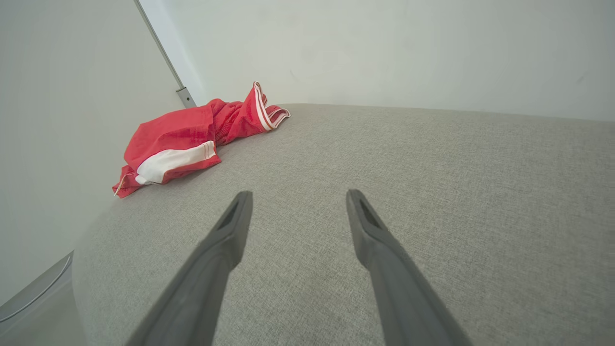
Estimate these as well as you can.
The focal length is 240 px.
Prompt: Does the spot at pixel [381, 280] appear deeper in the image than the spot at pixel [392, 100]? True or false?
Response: False

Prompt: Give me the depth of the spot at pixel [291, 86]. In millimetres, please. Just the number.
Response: 709

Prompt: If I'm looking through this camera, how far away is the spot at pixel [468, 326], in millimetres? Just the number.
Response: 122

